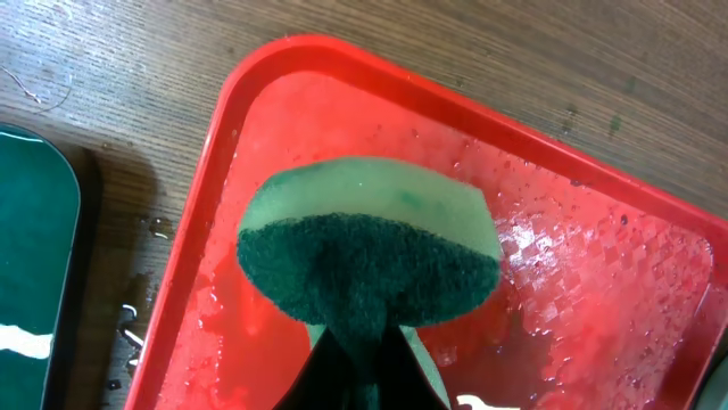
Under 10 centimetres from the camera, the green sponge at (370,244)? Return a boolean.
True

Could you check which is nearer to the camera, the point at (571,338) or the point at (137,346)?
The point at (137,346).

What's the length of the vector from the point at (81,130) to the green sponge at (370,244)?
17.4 centimetres.

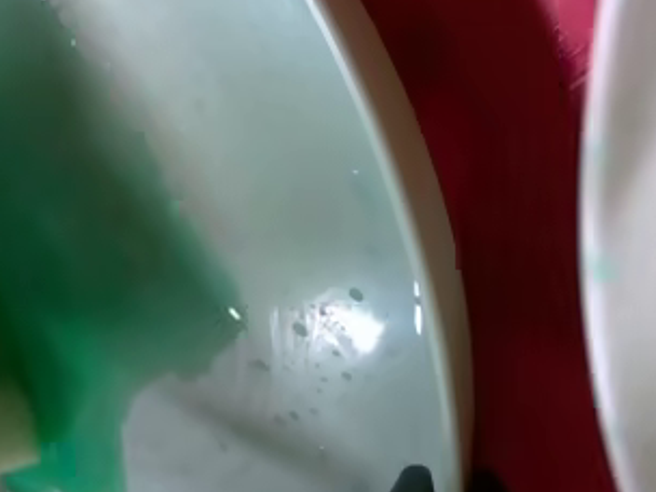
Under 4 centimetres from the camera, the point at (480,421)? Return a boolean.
False

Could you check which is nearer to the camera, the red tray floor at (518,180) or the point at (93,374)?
The red tray floor at (518,180).

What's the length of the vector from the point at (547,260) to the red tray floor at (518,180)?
1.0 centimetres.

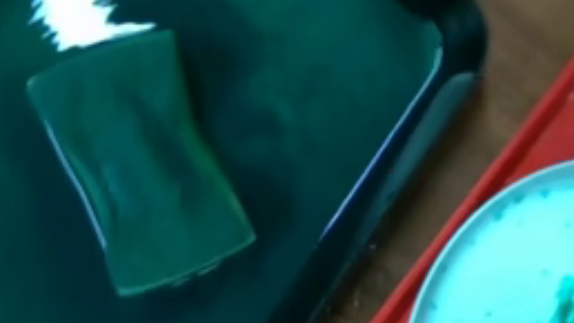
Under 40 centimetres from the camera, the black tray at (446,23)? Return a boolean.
True

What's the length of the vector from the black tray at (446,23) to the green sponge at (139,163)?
13.6 centimetres.

